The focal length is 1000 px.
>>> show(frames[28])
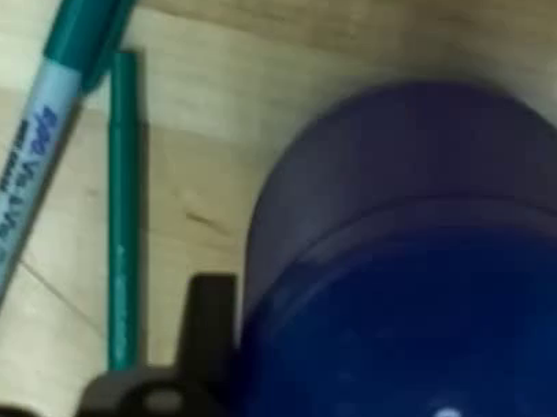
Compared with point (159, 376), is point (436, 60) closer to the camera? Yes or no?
no
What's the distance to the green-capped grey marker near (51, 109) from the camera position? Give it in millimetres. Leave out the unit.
232
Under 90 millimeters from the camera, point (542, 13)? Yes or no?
no
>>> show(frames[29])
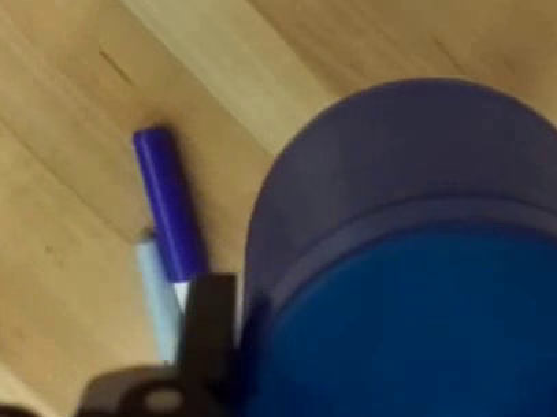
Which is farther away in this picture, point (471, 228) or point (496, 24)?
point (496, 24)
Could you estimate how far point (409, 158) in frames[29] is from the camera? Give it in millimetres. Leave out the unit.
160
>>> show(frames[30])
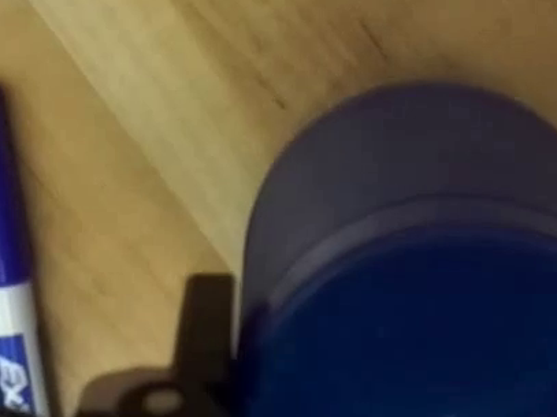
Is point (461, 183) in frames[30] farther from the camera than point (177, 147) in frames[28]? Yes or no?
no
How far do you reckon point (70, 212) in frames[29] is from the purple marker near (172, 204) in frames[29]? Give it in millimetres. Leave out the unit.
33
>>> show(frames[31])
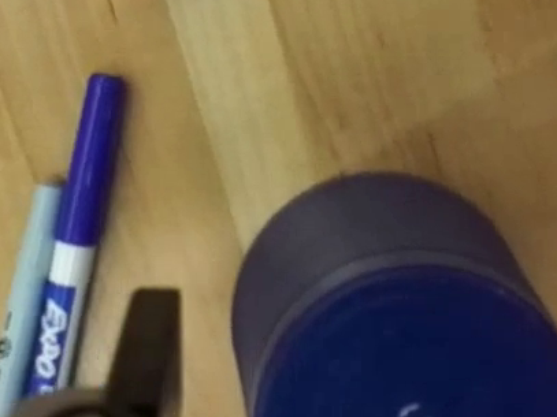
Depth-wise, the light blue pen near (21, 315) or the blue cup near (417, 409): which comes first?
blue cup
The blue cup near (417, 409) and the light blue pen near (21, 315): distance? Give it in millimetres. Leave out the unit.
132
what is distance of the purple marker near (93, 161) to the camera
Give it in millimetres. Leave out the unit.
267
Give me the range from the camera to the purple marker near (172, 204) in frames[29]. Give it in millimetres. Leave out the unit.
293
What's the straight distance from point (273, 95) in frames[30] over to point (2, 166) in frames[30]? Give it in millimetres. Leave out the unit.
63
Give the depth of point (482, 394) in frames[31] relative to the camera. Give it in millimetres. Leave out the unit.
181
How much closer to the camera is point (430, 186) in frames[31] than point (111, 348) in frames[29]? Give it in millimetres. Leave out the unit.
43
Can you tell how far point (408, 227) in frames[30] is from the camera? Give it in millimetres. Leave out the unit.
130
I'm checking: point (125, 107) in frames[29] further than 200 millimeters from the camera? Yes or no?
yes
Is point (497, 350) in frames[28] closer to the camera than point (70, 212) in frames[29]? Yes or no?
yes
